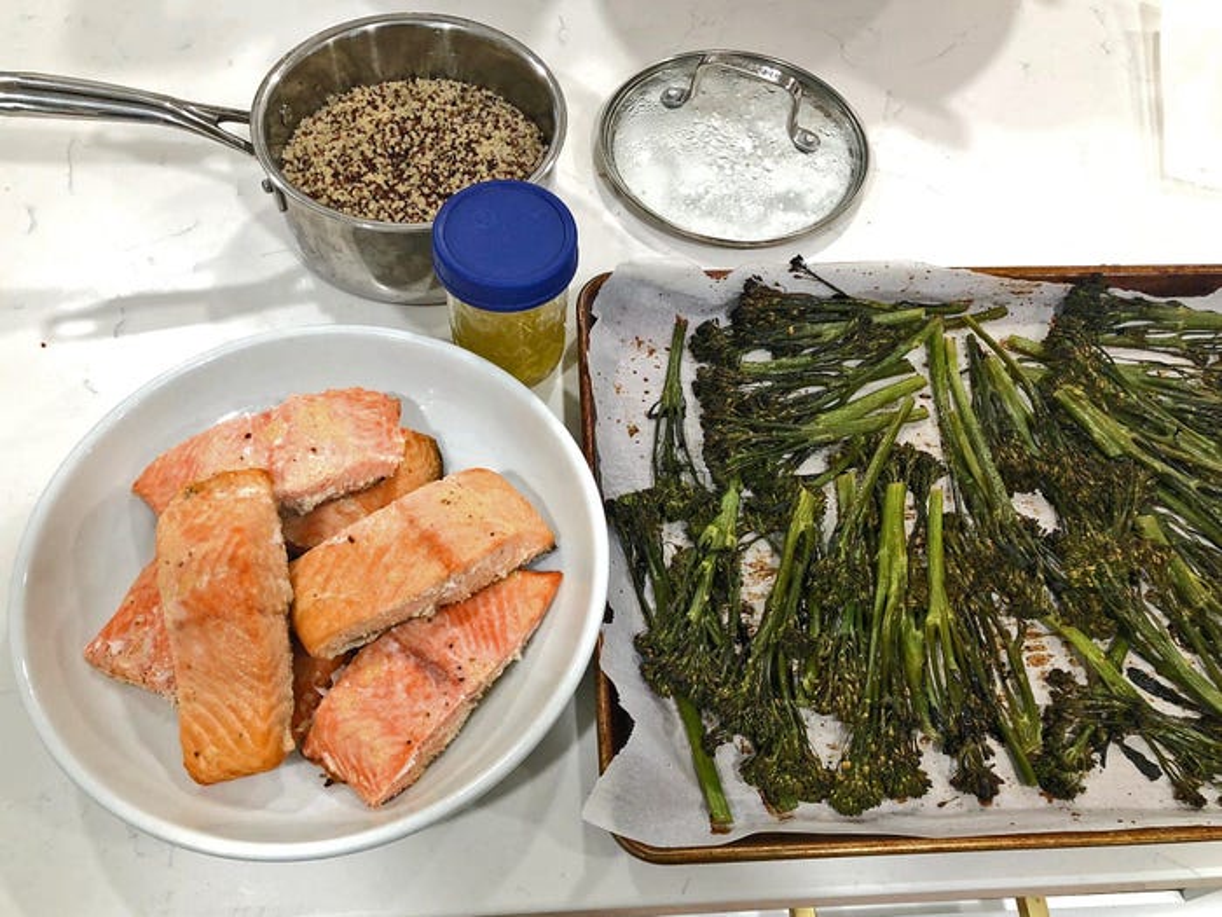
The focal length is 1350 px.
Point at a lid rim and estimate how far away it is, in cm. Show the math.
Location: (699, 234)
Edge pixels: (597, 140), (866, 158)
Size in pixels = sqrt((866 - 597)**2 + (158 - 140)**2) = 270 px
True size ~ 18.7 cm
Distance from the camera = focal length * true size / size in pixels = 1350 * 18.7 / 270 = 93.5 cm
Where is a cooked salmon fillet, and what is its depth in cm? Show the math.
Location: (227, 624)
Edge pixels: (220, 474), (238, 774)
Size in pixels = sqrt((238 - 220)**2 + (774 - 474)**2) = 301 px
True size ~ 14.5 cm
Distance from the camera = focal length * true size / size in pixels = 1350 * 14.5 / 301 = 65.0 cm
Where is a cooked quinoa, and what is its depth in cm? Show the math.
Location: (407, 147)
Edge pixels: (281, 165), (540, 133)
Size in pixels = sqrt((540 - 281)**2 + (165 - 133)**2) = 261 px
True size ~ 16.4 cm
Distance from the camera = focal length * true size / size in pixels = 1350 * 16.4 / 261 = 84.8 cm
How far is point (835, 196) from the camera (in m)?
0.93
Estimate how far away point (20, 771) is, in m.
0.71
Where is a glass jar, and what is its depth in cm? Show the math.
Location: (507, 273)
Edge pixels: (493, 182), (528, 385)
Size in pixels = sqrt((528 - 493)**2 + (385 - 182)**2) = 206 px
True size ~ 11.0 cm
Distance from the camera = focal length * true size / size in pixels = 1350 * 11.0 / 206 = 72.1 cm
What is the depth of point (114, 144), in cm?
92.2
